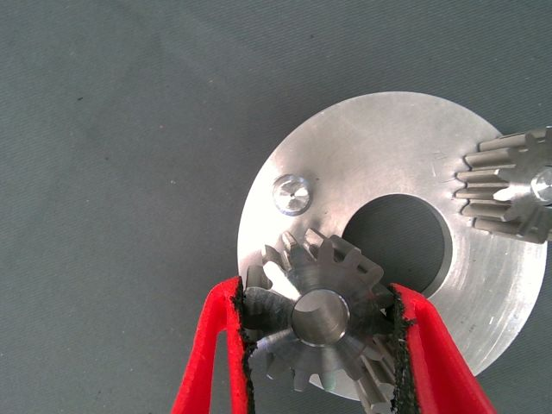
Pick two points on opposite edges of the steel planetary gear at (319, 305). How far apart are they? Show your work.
Actual size ≈ 3.9 cm
Endpoints: (319, 233), (319, 379)
Apparent size = 379 - 233 = 146 px
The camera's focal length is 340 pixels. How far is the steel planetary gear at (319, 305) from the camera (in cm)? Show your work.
Depth = focal length * actual size / apparent size = 340 * 3.9 / 146 = 9.1 cm
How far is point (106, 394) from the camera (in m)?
0.148
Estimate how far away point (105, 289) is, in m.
0.145
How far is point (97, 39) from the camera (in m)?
0.136
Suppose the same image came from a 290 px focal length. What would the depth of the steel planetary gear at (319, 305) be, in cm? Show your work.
Depth = focal length * actual size / apparent size = 290 * 3.9 / 146 = 7.7 cm
